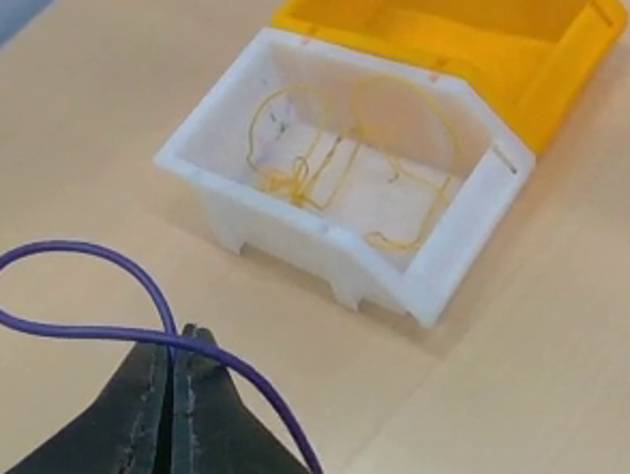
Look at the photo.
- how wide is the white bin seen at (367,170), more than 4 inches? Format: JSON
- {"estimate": true}
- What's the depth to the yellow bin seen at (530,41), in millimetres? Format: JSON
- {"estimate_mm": 555}
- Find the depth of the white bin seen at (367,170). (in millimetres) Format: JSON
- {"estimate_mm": 538}
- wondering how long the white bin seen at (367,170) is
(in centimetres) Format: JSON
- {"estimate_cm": 18.6}
